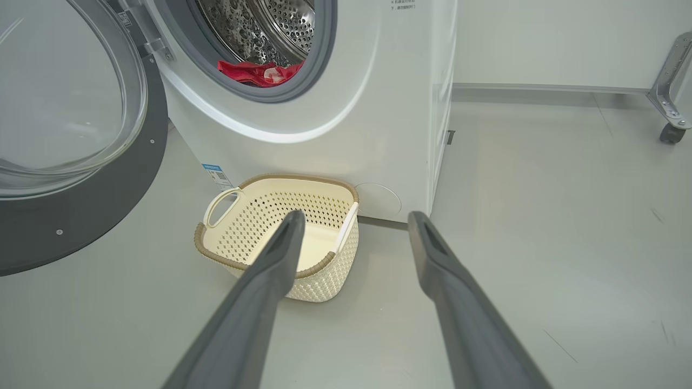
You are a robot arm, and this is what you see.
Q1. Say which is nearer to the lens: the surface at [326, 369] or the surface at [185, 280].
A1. the surface at [326, 369]

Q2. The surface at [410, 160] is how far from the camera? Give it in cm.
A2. roughly 45.4 cm

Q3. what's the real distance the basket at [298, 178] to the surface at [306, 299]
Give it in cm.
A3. roughly 24.9 cm

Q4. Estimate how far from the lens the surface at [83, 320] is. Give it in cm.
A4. roughly 55.9 cm

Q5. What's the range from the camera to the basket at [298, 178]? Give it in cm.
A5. roughly 56.3 cm

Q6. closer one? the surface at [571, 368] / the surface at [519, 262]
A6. the surface at [571, 368]

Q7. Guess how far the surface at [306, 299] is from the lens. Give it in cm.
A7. roughly 48.7 cm

